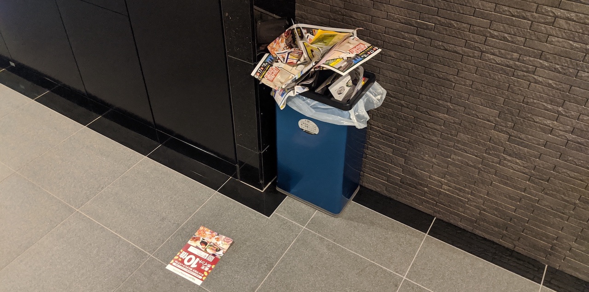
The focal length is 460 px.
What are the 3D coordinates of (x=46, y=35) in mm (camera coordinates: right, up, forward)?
(-1401, 624, 2621)

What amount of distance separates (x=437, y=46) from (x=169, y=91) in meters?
1.27

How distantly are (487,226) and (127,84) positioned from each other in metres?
1.90

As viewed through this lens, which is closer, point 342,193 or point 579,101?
point 579,101

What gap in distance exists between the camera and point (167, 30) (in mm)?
2021

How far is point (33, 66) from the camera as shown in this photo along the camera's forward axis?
2.93m

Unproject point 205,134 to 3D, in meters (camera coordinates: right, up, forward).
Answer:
(-0.45, 0.06, 2.33)

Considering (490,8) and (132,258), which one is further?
(132,258)

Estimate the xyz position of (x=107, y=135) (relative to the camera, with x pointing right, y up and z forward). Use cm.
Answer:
(-106, 6, 263)

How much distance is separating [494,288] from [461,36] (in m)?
1.03

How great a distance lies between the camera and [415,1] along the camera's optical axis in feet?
5.49

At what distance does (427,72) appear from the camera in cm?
180

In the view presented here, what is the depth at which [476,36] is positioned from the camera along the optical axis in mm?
1622

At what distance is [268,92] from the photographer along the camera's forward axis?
2023 mm

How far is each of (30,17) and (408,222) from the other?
2328 mm

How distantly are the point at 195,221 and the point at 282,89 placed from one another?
78 cm

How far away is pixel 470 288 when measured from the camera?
1.89 m

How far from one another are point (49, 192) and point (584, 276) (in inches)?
96.9

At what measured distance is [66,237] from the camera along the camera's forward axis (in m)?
2.08

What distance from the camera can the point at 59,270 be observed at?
1.94m

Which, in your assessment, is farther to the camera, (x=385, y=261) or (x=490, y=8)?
(x=385, y=261)
